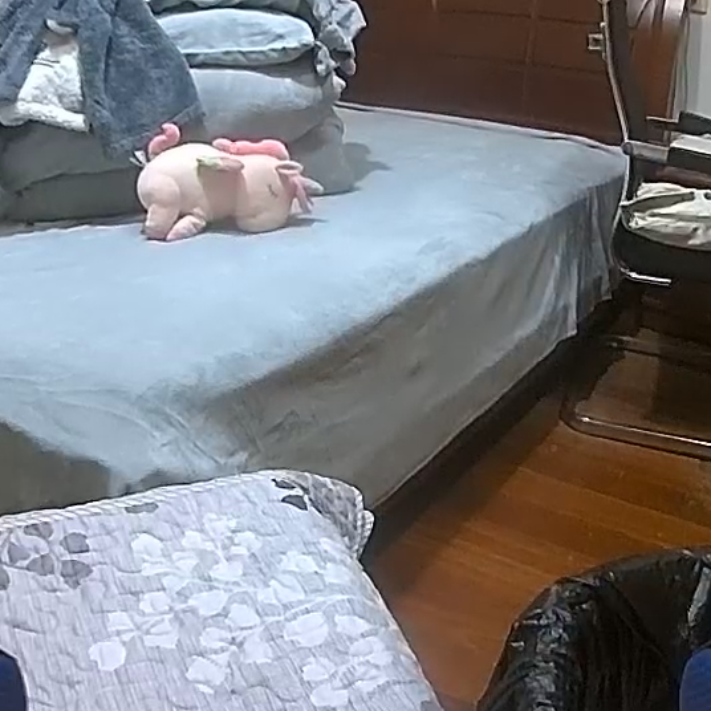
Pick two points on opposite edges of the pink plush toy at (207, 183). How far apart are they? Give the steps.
Real size ≈ 30.0 cm
Edges: (138, 183), (312, 183)
Size in the image = 312 - 138 = 174 px
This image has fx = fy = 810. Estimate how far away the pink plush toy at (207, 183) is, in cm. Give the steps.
Depth = focal length · real size / size in the image = 810 · 30.0 / 174 = 139.7 cm
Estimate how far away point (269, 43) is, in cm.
143.2
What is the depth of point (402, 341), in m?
1.182
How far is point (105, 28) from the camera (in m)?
1.362
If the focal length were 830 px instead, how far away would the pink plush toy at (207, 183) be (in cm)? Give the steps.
Depth = focal length · real size / size in the image = 830 · 30.0 / 174 = 143.1 cm
